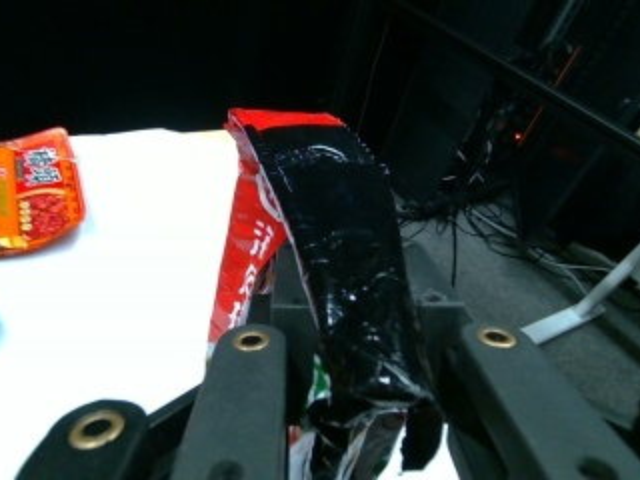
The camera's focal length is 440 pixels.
- What depth would a depth sensor at the camera report for the surface at <511, 227>?
- 1956 millimetres
- Pick the farther one: the surface at <505, 67> or the crumpled bag located at <327, 231>.
- The surface at <505, 67>
- How far does the camera sit from the surface at <347, 411>?
- 69 millimetres
- Find the depth of the surface at <473, 177>.
- 1865 millimetres
- Kindly provide the distance between the surface at <473, 177> and the crumpled bag located at <327, 231>.
- 1910 millimetres
- What's the depth of the surface at <175, 231> in this frame?
- 481 millimetres
- Which is farther away in this picture, the surface at <549, 205> or the surface at <15, 385>?
- The surface at <549, 205>
